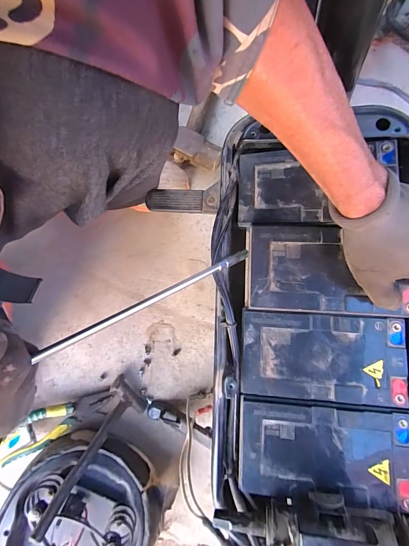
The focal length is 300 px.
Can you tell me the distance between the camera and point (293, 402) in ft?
1.219

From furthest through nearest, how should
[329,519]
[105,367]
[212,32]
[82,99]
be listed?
1. [105,367]
2. [329,519]
3. [212,32]
4. [82,99]

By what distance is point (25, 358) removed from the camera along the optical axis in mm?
263

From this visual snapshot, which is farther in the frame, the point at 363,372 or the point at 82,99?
the point at 363,372

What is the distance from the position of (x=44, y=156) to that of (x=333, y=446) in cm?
39.2

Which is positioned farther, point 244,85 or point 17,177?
point 244,85

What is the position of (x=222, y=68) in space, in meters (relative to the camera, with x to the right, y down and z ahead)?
(0.013, -0.151, 0.200)

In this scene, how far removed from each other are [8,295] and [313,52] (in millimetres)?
369

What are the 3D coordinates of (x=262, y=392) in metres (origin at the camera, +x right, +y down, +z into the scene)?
(0.070, 0.132, 0.377)

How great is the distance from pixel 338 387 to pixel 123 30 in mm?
384

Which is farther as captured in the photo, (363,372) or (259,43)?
(363,372)

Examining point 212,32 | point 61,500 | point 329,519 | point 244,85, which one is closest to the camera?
point 212,32

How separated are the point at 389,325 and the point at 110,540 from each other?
0.482 meters

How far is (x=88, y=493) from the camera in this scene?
0.551m

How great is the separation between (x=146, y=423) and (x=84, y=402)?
0.114 m

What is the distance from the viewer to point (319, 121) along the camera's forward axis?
0.679ft

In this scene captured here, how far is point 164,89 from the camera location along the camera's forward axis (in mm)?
161

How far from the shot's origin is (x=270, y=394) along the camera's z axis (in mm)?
375

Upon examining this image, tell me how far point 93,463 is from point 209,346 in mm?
251

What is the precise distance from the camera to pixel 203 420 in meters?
0.590

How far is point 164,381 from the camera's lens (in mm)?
597

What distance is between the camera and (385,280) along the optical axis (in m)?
0.276

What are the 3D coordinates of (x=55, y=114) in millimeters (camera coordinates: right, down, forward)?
(-69, -75, 133)
